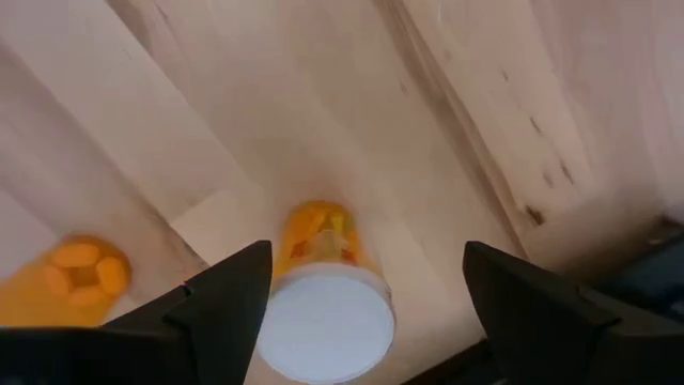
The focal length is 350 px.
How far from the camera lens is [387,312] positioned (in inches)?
4.21

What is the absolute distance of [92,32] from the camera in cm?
13.8

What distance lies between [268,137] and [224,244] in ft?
0.196

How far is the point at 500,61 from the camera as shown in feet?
0.499

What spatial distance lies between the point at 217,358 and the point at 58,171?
14.2cm

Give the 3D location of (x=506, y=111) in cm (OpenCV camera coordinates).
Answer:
(7.7, -3.8, 16.0)

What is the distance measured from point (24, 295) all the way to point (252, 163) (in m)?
0.109

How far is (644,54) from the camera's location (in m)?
0.154

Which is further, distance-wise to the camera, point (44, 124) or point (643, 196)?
point (643, 196)

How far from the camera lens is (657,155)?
0.171m

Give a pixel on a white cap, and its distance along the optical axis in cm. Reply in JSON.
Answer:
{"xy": [323, 294], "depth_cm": 10.3}

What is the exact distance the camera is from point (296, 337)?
107 mm

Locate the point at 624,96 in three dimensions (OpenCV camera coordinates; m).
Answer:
(0.133, -0.045, 0.160)

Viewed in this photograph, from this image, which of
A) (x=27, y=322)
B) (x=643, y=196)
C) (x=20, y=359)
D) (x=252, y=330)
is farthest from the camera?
(x=643, y=196)

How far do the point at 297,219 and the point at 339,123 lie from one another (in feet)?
0.161

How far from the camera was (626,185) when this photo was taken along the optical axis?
0.177 meters

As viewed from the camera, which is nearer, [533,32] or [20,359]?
[20,359]

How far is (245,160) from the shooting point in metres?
0.162
